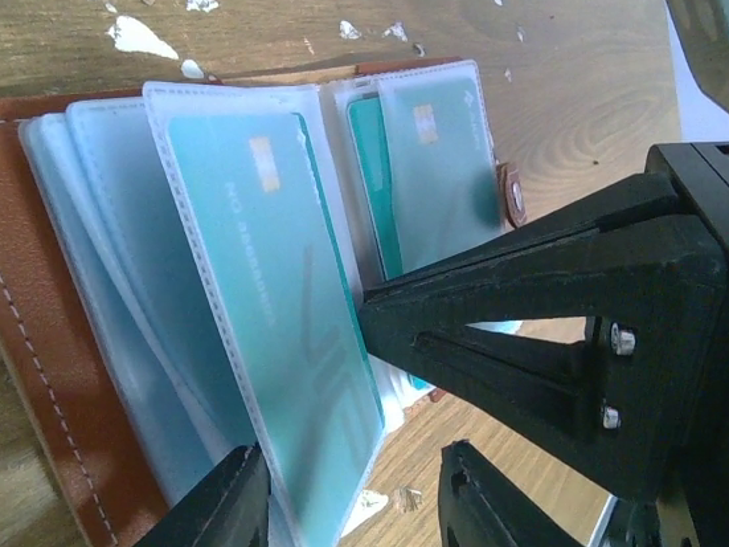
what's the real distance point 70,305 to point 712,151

The vector from point 70,305 to point 712,151 has a length of 14.9cm.

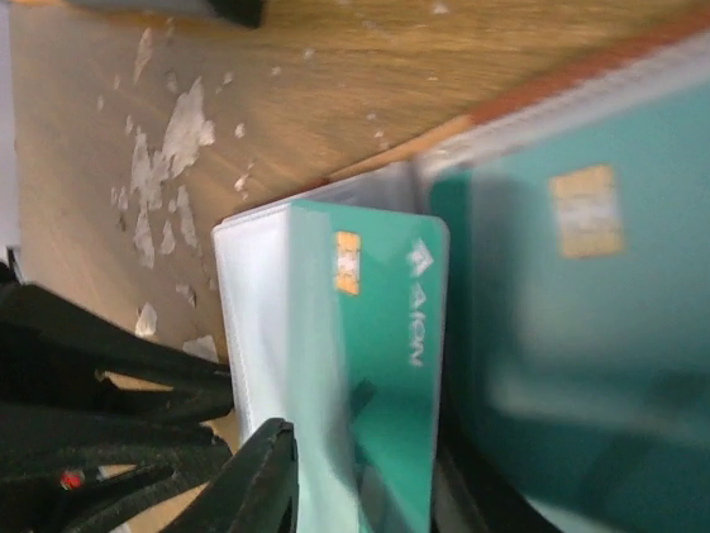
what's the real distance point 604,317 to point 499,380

The vector from point 604,317 to point 499,380 has a length of 2.3cm.

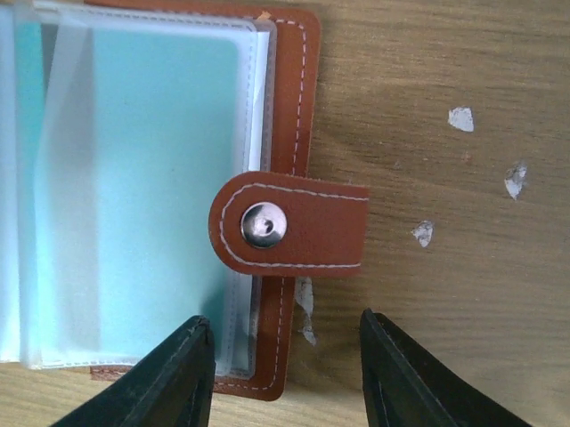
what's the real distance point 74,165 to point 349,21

The vector from point 74,165 to point 349,21 has a length of 7.9cm.

